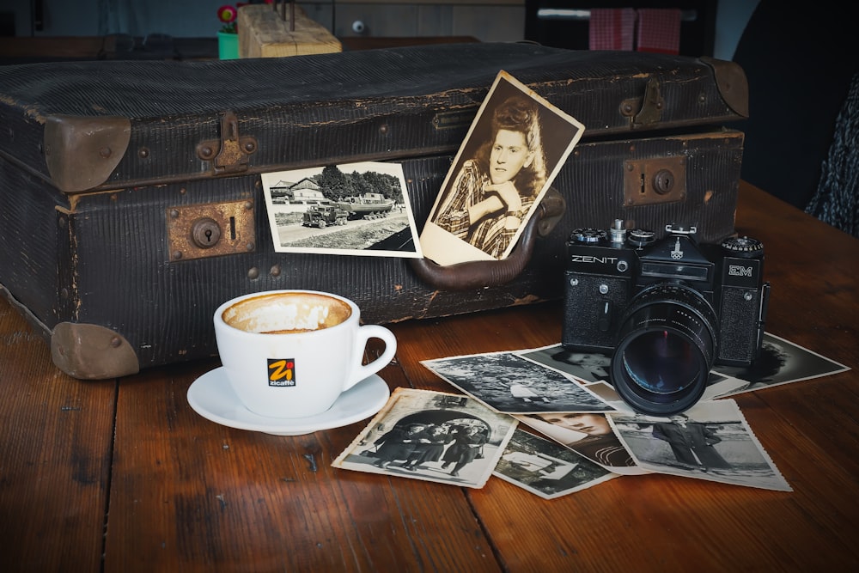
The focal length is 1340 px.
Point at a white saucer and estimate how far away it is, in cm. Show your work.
Location: (241, 417)
Edges: (188, 402), (380, 409)
Apparent size = √((380 - 188)² + (409 - 402)²) = 192 px
Real size ≈ 12.2 cm
Distance from the camera = focal length × real size / apparent size = 1340 × 12.2 / 192 = 85.1 cm
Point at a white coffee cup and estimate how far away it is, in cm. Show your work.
Location: (295, 350)
Edges: (217, 347), (396, 350)
Apparent size = √((396 - 217)² + (350 - 347)²) = 179 px
Real size ≈ 11.1 cm
Distance from the camera = focal length × real size / apparent size = 1340 × 11.1 / 179 = 83.1 cm
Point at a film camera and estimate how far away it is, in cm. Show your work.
Location: (663, 310)
Edges: (565, 293), (763, 326)
Apparent size = √((763 - 565)² + (326 - 293)²) = 201 px
Real size ≈ 13.9 cm
Distance from the camera = focal length × real size / apparent size = 1340 × 13.9 / 201 = 92.7 cm
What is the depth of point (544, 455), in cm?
81.7
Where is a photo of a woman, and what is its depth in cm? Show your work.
Location: (499, 174)
Edges: (446, 264), (542, 99)
Apparent size = √((542 - 446)² + (264 - 99)²) = 191 px
Real size ≈ 14.0 cm
Distance from the camera = focal length × real size / apparent size = 1340 × 14.0 / 191 = 98.2 cm
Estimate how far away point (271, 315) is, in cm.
87.0
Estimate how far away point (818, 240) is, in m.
1.188
